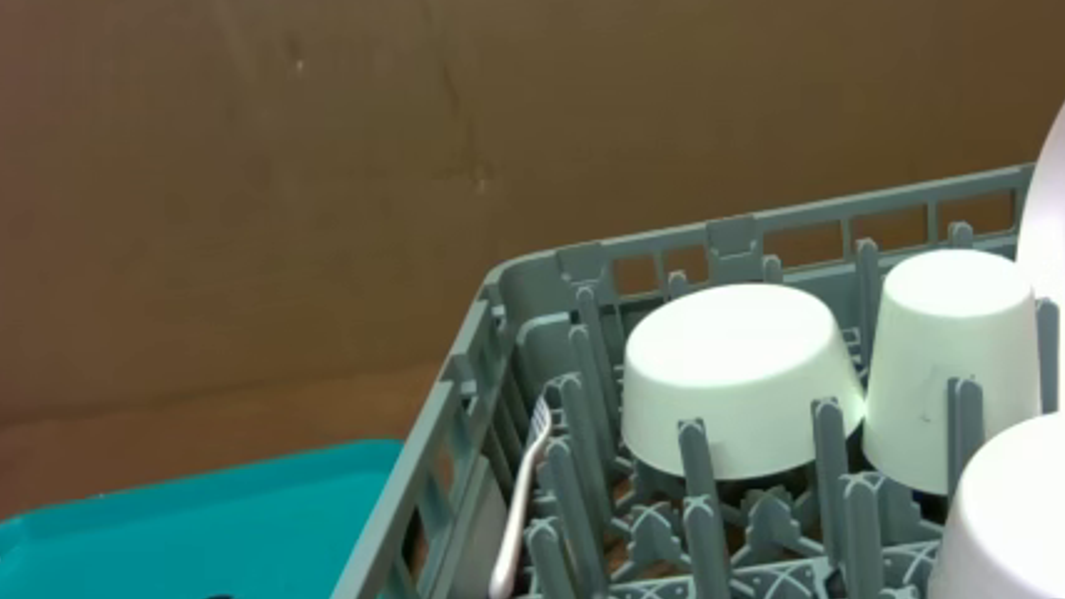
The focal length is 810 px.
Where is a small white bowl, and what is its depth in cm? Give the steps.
Location: (734, 350)
Opposite edges: (624, 381), (859, 381)
Size in the image = 859 - 624 = 235 px
Actual size ≈ 10.5 cm
Distance from the camera = focal length * actual size / size in the image = 810 * 10.5 / 235 = 36.2 cm
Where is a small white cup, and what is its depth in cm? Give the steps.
Location: (956, 320)
Opposite edges: (871, 363), (1039, 379)
Size in the image = sqrt((1039 - 871)^2 + (379 - 363)^2) = 169 px
Actual size ≈ 6.5 cm
Distance from the camera = focal length * actual size / size in the image = 810 * 6.5 / 169 = 31.2 cm
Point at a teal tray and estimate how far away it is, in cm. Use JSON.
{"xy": [113, 560], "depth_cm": 47.0}
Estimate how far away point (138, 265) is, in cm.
63.4
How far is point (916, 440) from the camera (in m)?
0.334
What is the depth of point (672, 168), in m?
0.579
